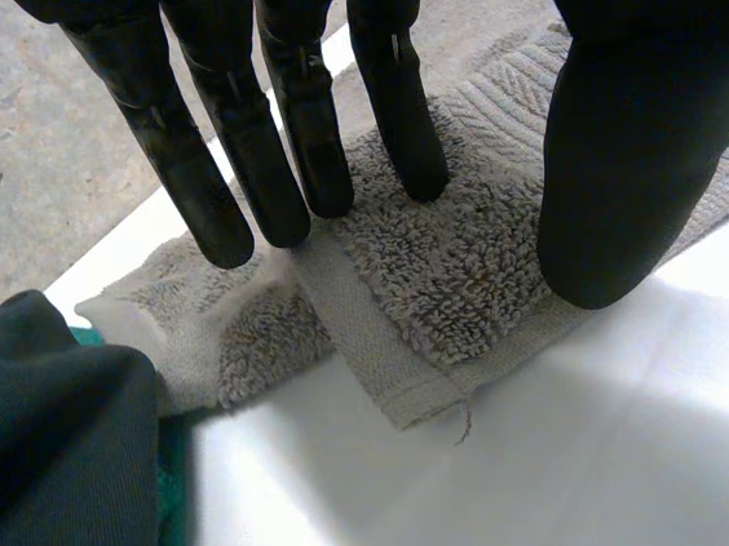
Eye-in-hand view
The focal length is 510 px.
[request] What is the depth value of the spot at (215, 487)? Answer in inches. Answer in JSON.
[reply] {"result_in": 5.3}
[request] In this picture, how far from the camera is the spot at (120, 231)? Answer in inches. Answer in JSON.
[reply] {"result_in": 20.2}
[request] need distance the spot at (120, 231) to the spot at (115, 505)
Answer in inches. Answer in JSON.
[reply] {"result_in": 17.7}
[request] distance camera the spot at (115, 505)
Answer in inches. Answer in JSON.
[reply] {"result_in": 4.5}
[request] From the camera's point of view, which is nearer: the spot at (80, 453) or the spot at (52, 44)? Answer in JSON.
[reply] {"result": "spot at (80, 453)"}
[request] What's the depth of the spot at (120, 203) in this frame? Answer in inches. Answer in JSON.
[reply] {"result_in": 21.1}
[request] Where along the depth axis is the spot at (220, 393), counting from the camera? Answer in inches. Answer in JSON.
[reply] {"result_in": 6.1}
